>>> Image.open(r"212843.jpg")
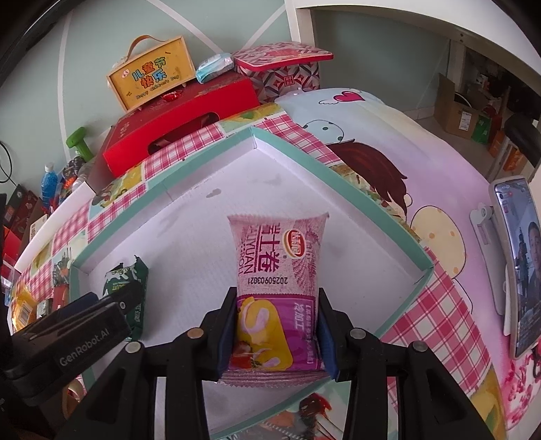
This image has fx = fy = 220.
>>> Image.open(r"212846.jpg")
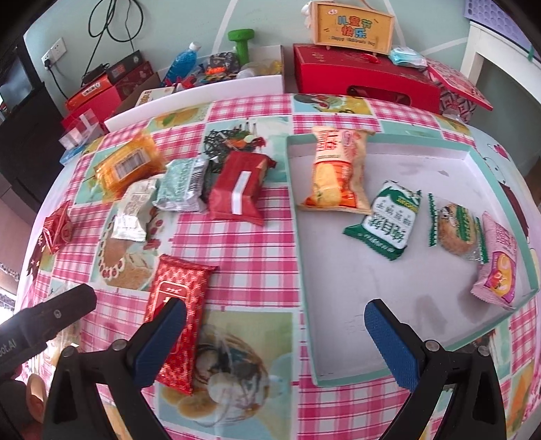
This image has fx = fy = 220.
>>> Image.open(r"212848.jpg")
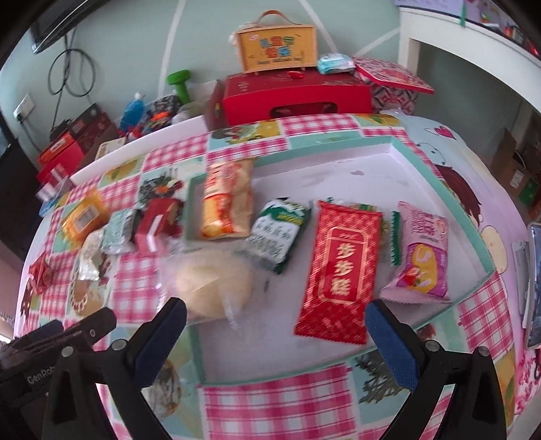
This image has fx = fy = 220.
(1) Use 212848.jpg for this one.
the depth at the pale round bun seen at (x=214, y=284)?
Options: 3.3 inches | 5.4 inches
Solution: 5.4 inches
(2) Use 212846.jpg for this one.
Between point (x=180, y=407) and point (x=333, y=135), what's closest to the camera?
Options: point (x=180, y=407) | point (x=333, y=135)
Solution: point (x=180, y=407)
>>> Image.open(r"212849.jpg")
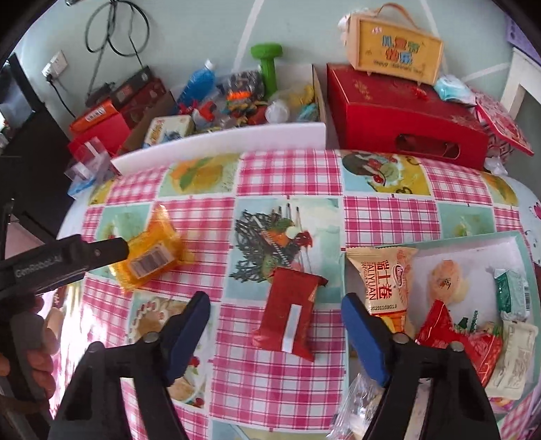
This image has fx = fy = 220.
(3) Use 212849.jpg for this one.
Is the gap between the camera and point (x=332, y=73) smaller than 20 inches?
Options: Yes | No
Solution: Yes
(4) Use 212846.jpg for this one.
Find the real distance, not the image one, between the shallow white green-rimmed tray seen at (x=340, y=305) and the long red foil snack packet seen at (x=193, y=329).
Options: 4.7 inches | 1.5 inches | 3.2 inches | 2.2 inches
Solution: 4.7 inches
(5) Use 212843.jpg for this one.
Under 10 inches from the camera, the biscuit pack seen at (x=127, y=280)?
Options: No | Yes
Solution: Yes
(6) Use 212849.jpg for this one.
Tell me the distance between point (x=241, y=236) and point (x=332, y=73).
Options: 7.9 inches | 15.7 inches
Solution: 15.7 inches
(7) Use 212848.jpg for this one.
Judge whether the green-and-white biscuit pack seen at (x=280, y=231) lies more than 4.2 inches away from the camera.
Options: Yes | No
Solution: Yes
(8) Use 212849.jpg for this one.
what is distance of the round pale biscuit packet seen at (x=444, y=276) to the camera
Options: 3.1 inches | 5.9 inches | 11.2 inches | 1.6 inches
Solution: 5.9 inches
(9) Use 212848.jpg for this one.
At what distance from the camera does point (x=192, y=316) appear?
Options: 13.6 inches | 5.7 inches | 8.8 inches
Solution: 5.7 inches
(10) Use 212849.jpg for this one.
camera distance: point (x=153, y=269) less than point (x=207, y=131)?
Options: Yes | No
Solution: Yes
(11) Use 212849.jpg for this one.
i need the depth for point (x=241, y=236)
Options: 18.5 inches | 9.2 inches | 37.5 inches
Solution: 9.2 inches
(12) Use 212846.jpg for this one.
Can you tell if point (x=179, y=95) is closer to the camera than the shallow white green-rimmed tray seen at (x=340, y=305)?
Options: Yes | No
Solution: No
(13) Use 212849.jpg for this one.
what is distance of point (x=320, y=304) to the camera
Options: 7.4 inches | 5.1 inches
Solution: 7.4 inches
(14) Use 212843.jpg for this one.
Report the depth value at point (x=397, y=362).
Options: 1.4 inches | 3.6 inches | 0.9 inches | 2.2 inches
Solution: 2.2 inches
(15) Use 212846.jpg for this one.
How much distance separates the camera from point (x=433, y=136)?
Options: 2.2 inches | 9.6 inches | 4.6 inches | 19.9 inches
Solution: 9.6 inches
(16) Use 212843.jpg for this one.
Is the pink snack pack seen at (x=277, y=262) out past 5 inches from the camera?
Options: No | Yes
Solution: No
